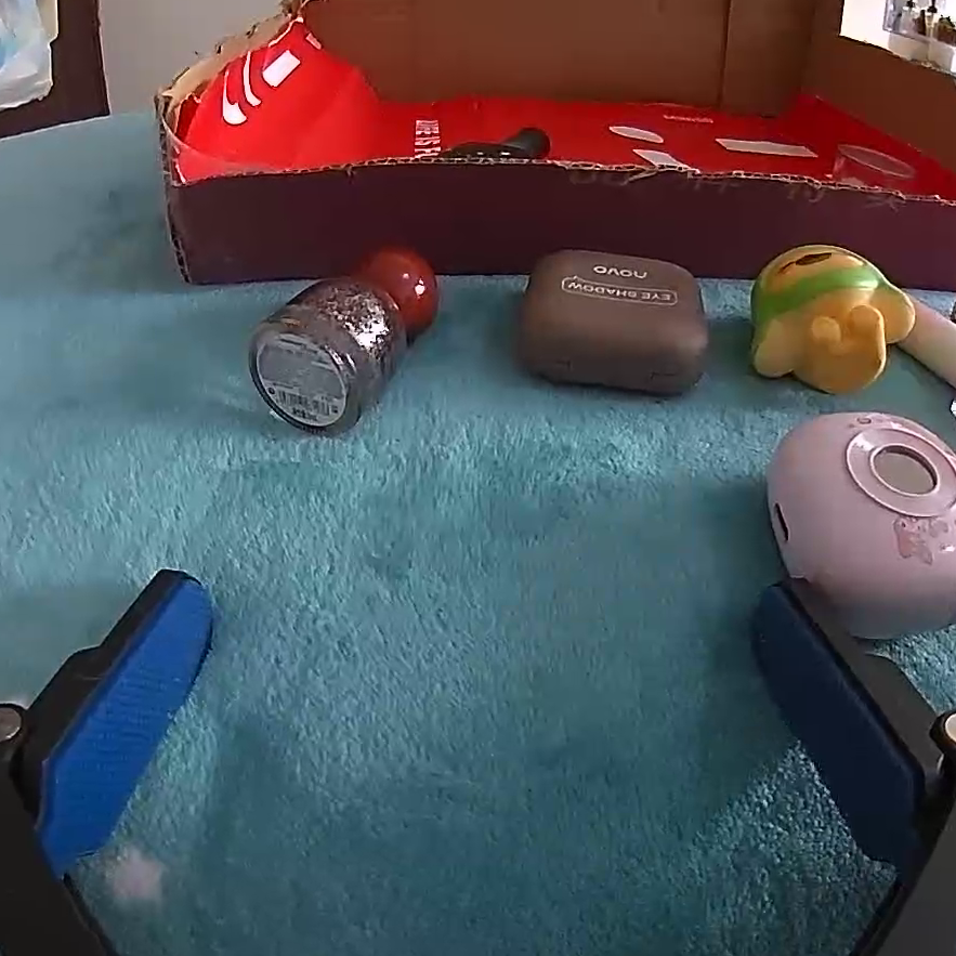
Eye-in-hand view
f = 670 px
Input: Suppose you trimmed away the right half of the picture. Would most of the yellow-green toy remain?
A: yes B: no
Output: B: no
Input: Which way should the camera turn, left or right, for the yellow-green toy to leave the frame before whatever is at the centre of the current view does?
A: right B: left
Output: B: left
Input: Moving the pink oval case at 885,533 the least distance sideways to touch a side border, which border, right or left, would it touch?
A: right B: left
Output: A: right
